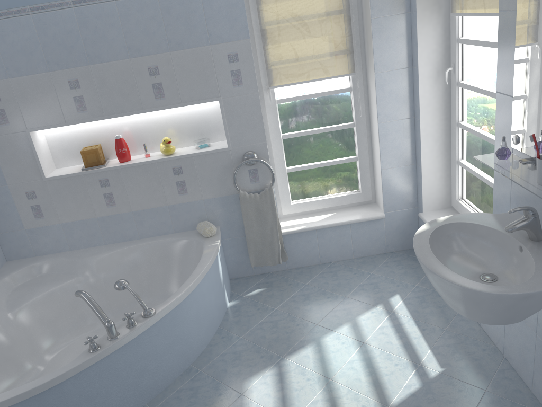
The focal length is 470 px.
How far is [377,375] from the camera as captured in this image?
7.96ft

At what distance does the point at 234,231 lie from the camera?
3.40 meters

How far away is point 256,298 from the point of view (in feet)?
10.7

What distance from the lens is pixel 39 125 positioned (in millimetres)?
3030

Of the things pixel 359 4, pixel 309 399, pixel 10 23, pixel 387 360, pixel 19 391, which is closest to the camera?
pixel 19 391

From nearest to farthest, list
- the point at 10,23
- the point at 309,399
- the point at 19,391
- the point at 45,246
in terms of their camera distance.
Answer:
the point at 19,391 → the point at 309,399 → the point at 10,23 → the point at 45,246

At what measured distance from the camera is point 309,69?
3.17 m

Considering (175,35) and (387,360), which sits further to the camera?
(175,35)

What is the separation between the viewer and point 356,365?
8.25 ft

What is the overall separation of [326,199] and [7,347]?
230cm

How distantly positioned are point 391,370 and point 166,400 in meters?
1.20

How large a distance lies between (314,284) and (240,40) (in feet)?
5.59

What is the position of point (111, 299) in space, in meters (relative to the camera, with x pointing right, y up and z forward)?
(-1.08, -0.65, 3.20)

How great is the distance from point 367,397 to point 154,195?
6.19 ft

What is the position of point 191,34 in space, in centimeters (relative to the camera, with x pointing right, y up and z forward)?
(-49, 104, 288)

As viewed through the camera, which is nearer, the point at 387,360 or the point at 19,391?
the point at 19,391

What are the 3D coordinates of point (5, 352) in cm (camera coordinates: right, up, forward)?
(-155, -87, 273)

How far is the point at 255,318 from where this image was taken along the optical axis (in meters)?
3.04

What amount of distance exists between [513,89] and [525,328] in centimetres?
107

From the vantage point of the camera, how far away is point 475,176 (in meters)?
2.88

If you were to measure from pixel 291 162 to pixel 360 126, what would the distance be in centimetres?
55

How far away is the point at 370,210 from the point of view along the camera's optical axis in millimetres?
3492
